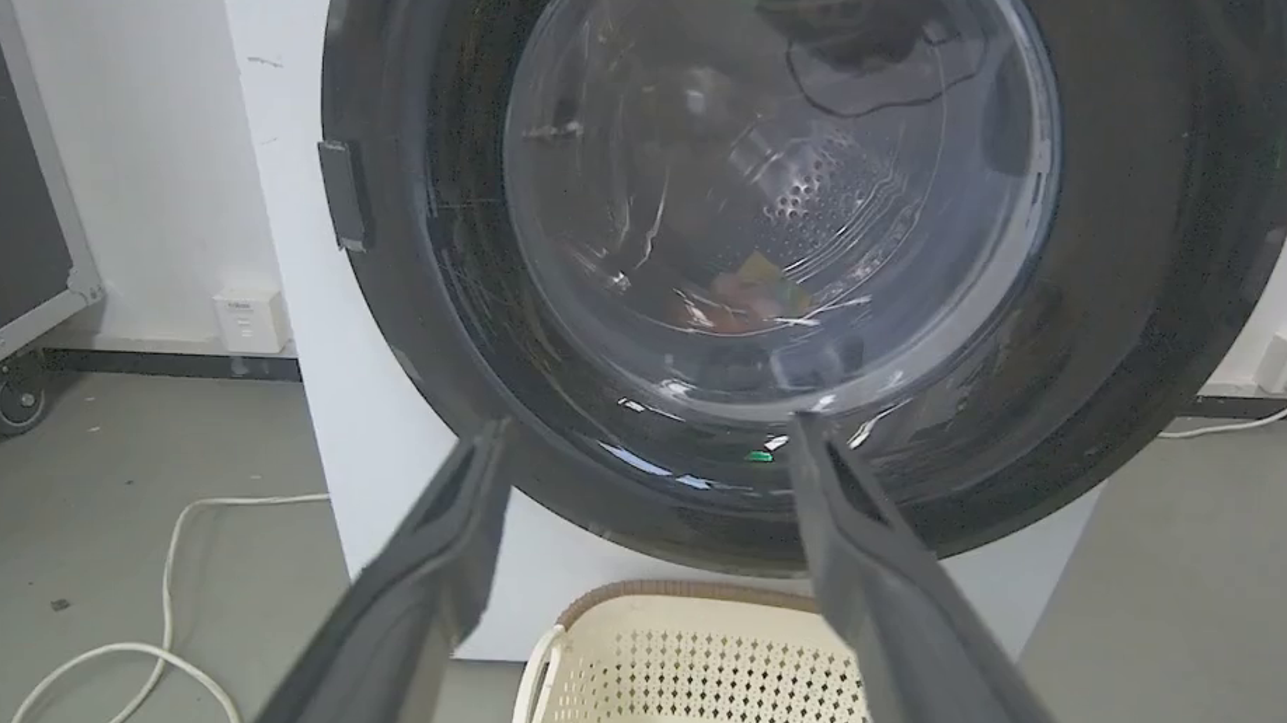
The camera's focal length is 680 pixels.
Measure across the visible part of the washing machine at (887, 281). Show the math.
Actual size ≈ 57.0 cm
Edge pixels: (283, 281), (1265, 281)
Size in pixels = 1265 - 283 = 982 px
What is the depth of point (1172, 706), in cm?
65.3
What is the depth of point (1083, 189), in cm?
38.1
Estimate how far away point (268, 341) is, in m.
1.07
